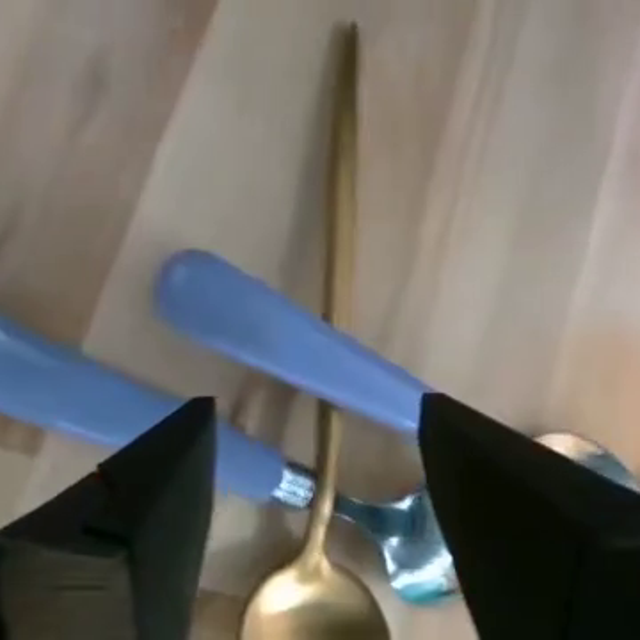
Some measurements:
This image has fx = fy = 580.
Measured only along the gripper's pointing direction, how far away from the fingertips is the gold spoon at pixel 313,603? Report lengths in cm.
The gold spoon at pixel 313,603 is 1.2 cm ahead.
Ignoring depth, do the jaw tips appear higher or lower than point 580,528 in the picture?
The jaw tips are higher in the picture.
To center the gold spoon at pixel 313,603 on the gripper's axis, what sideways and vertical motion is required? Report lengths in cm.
It's 0.1 cm right and 5.9 cm down in the gripper's frame.
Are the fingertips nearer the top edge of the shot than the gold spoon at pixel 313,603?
Yes.
